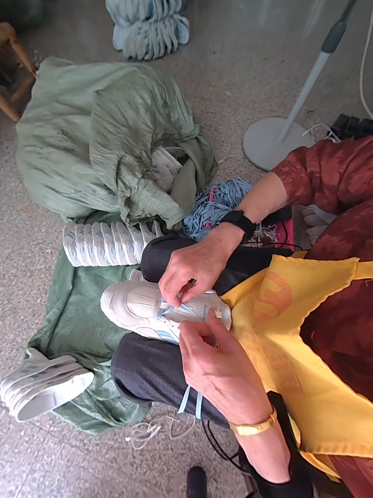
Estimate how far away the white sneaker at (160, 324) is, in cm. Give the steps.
Opposite edges: (100, 302), (231, 325)
Actual size parallel to the image plane ≈ 24.6 cm
Size in the image = sqrt((231 - 100)^2 + (325 - 302)^2) = 133 px
Focal length ≈ 180 px
Distance = focal length * actual size / size in the image = 180 * 24.6 / 133 = 33.3 cm
